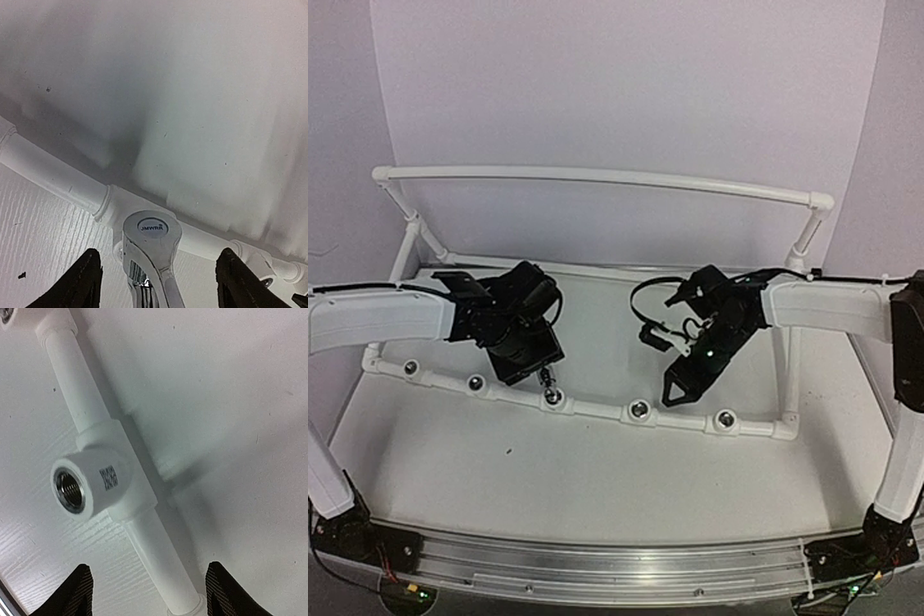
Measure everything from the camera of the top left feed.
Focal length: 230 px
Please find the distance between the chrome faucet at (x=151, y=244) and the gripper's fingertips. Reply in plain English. Right now, the chrome faucet at (x=151, y=244) is 0.8 cm from the gripper tips.
